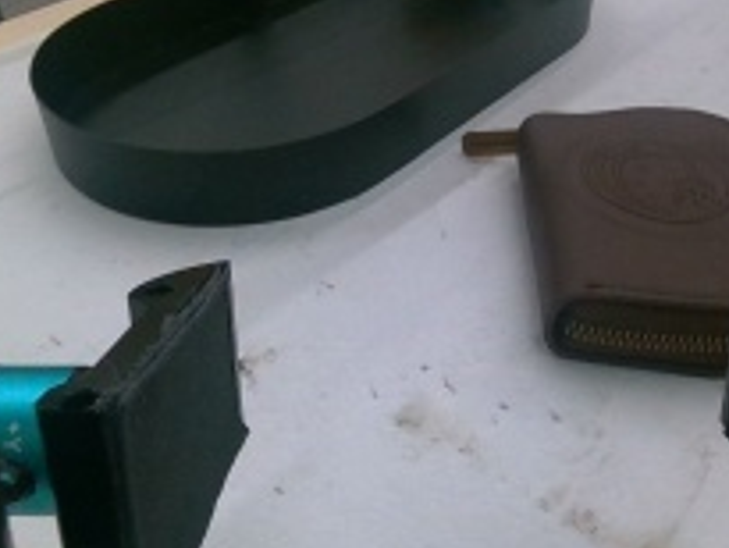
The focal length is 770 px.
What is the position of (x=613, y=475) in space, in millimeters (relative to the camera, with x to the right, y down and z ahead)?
(63, 51, 188)

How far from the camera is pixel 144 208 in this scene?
27.2cm

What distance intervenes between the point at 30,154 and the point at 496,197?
0.182 meters

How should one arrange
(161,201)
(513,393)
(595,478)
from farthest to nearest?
(161,201) → (513,393) → (595,478)

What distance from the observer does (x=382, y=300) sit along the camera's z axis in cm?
24.1

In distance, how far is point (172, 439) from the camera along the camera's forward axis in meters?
0.084

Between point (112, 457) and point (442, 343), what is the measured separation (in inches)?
6.29

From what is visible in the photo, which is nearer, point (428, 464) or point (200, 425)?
point (200, 425)

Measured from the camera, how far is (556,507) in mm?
182

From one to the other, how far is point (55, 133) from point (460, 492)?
0.626 feet

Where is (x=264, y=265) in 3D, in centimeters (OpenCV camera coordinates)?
(-3.2, -0.3, 25.6)

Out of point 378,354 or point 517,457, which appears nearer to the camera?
point 517,457

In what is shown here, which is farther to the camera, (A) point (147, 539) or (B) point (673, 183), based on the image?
(B) point (673, 183)

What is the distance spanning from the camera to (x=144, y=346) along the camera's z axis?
0.277 feet

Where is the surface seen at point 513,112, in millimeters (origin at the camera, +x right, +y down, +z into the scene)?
(64, -68, 327)

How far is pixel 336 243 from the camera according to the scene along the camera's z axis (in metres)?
0.263

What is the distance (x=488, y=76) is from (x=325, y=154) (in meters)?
0.094

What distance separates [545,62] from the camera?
1.166 ft

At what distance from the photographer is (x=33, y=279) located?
0.835 feet

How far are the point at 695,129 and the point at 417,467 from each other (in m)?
0.159

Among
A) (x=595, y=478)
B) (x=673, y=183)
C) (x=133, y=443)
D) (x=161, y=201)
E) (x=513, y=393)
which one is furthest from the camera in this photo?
(x=161, y=201)

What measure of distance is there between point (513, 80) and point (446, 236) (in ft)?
0.360

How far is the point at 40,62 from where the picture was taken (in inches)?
12.17
